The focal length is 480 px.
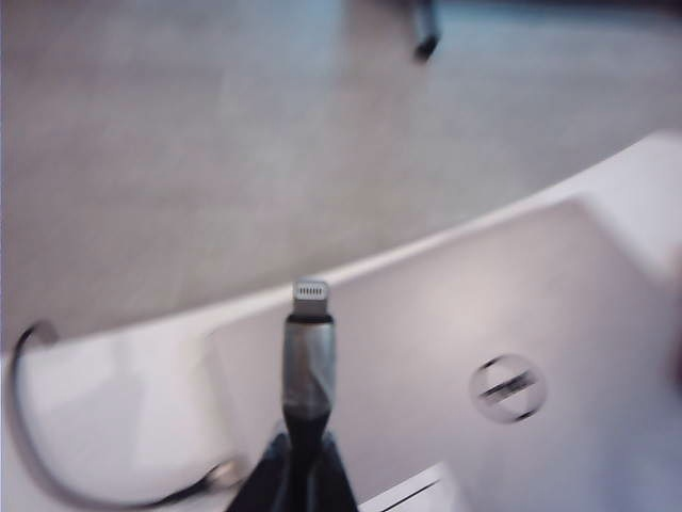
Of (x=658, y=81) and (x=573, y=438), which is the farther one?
(x=658, y=81)

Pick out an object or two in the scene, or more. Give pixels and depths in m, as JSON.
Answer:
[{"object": "silver-white plug", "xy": [310, 292], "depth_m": 0.093}]

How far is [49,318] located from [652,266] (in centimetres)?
113.3

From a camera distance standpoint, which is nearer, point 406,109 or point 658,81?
point 406,109

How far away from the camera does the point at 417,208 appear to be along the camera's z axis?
1.353 m

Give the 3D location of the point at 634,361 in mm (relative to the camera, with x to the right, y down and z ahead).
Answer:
(191, 70, 327)

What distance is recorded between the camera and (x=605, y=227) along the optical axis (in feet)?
1.299

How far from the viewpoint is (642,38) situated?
202.0 centimetres

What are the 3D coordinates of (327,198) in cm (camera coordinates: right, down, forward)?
(-6.3, -16.3, 134.6)

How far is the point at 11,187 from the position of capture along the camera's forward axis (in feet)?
4.194

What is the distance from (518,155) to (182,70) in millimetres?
1138

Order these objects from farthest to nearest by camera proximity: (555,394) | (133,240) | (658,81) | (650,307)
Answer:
1. (658,81)
2. (133,240)
3. (650,307)
4. (555,394)

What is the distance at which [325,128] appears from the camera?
4.992 feet

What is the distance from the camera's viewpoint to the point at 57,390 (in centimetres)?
29.8

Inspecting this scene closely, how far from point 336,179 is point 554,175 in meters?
0.670

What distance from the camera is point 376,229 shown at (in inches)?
50.98

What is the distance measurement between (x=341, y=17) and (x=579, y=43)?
959 millimetres

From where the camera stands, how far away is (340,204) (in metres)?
1.337
